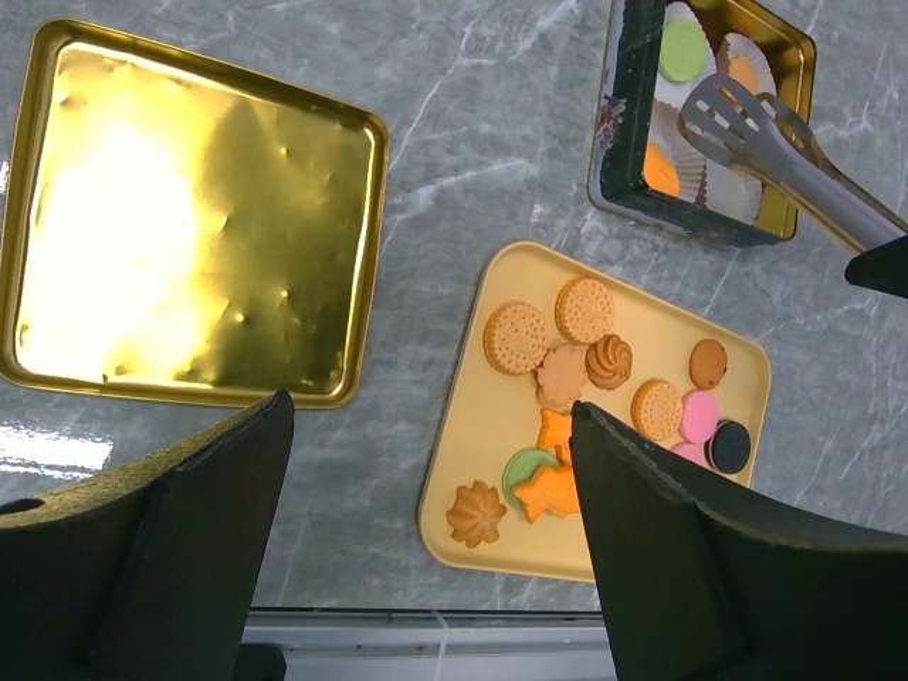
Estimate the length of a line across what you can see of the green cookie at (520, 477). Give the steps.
Physical size: about 4.2 cm
Opposite edges: (505, 496), (544, 450)
Apparent size = sqrt((544 - 505)^2 + (496 - 450)^2) = 60 px
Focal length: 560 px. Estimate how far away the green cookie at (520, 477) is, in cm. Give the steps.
Distance = focal length * physical size / apparent size = 560 * 4.2 / 60 = 39.2 cm
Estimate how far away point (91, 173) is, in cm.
27.3
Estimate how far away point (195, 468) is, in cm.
9.4
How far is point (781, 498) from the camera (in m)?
0.530
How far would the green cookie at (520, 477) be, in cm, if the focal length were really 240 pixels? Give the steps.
Distance = focal length * physical size / apparent size = 240 * 4.2 / 60 = 16.8 cm
